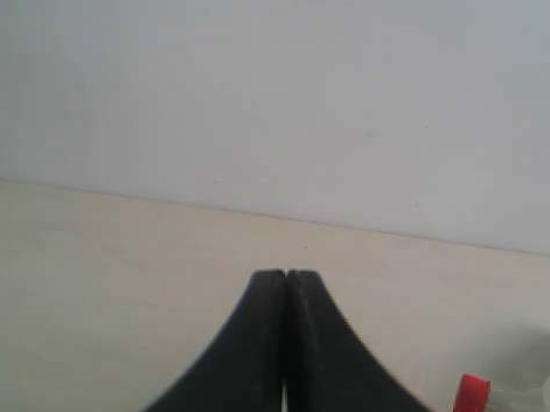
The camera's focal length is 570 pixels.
Operator: Let me know the depth of the spot at column 92, row 209.
Robot: about 0.677 meters
Operator: From where this photo was taken, how far away is the spot at column 46, row 237?
Robot: about 0.606 meters
Operator: What's the distance between the spot at column 92, row 209 and the spot at column 154, row 103?
Robot: about 0.143 meters
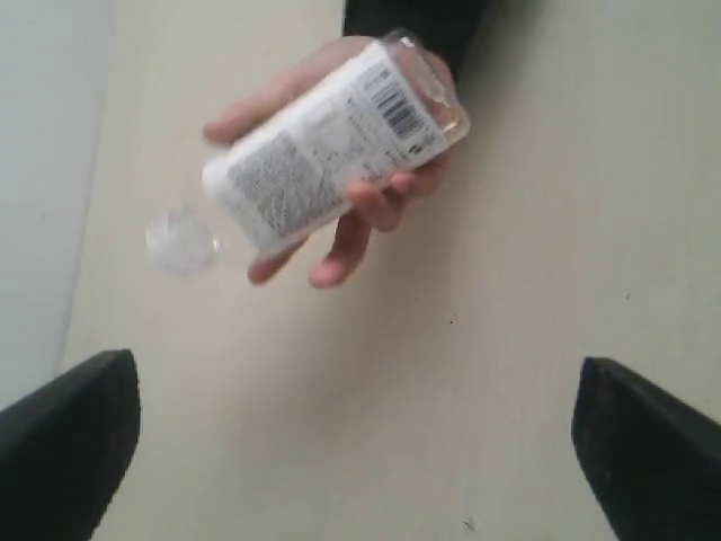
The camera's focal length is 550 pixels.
Operator: Let me know the depth of the spot at column 320, row 473.
Robot: about 0.406 meters
Operator: From where this photo was taken, how far away is the spot at column 621, row 35?
Robot: about 0.352 meters
Operator: What's the distance between the spot at column 320, row 473 and the spot at column 621, row 35?
Robot: about 0.359 meters
